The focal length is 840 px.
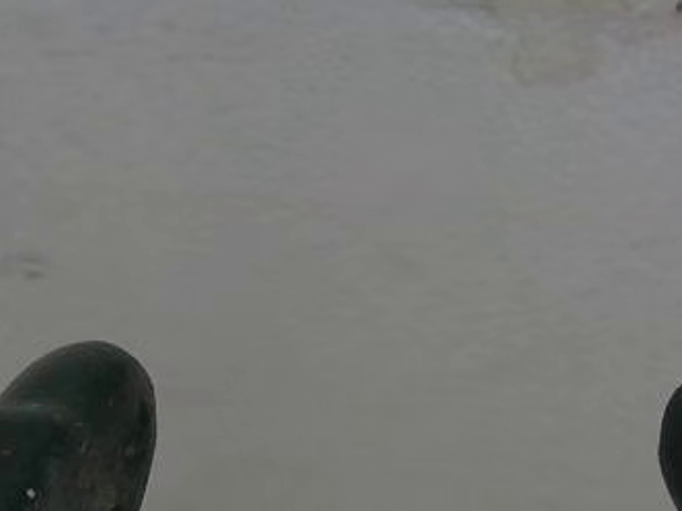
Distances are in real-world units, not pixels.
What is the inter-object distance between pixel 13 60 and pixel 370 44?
0.495 feet

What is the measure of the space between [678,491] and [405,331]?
1.074 feet

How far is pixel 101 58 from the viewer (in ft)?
1.19

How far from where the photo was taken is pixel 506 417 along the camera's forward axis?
1.481 feet

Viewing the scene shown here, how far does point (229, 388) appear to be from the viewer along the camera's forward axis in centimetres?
44.0

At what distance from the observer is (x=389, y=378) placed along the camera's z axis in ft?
1.44

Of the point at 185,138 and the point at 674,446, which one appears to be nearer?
the point at 674,446

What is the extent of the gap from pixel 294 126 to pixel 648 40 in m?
0.15

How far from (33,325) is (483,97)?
0.25 m

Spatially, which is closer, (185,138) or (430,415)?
(185,138)

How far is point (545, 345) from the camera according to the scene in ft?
1.41

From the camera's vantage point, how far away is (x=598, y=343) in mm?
430

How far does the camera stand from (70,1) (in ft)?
1.15

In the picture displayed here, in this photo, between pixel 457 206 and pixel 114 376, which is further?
pixel 457 206

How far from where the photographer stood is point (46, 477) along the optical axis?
0.07 metres

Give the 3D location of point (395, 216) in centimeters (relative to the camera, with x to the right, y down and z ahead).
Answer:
(2.6, -1.7, 39.5)

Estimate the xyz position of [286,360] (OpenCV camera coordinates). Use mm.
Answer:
(-28, 55, 432)

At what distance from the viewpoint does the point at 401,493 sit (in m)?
0.47

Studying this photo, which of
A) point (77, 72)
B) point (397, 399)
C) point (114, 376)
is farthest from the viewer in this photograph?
point (397, 399)

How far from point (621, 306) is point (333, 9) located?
0.671 ft

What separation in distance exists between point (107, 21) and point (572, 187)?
21.6 centimetres

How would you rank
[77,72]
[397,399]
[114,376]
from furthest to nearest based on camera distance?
[397,399] > [77,72] > [114,376]

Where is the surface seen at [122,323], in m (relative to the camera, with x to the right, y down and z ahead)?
(-0.110, 0.035, 0.422)
